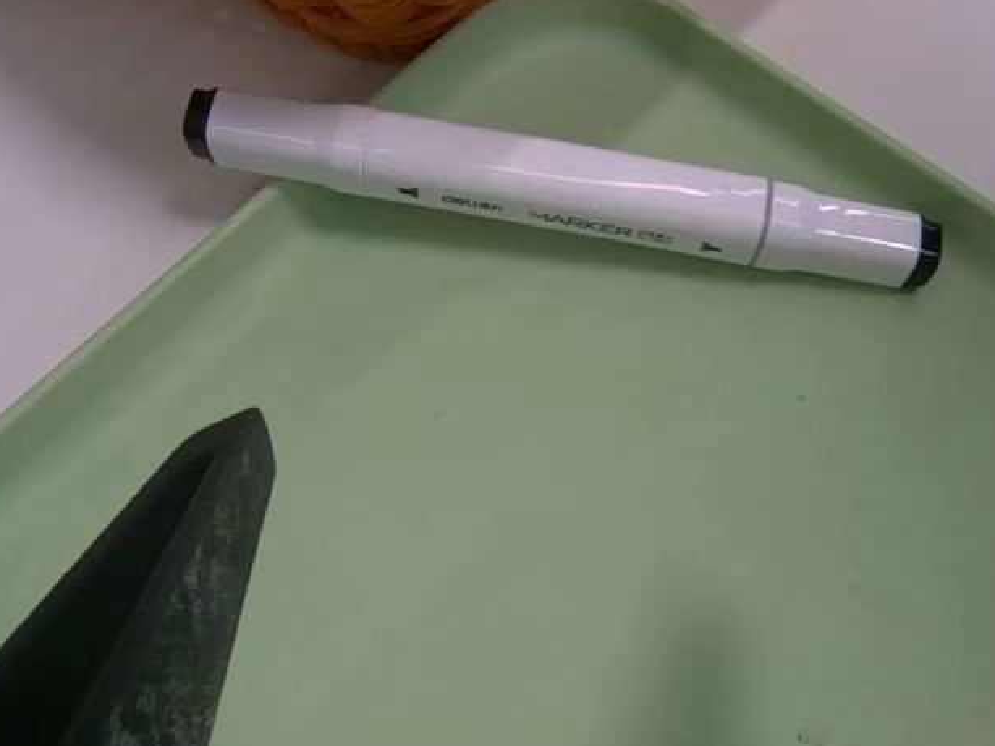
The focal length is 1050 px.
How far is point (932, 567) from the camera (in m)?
0.196
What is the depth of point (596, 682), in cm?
18.9
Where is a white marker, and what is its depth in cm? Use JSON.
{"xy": [701, 211], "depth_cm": 20.4}
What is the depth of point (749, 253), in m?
0.209
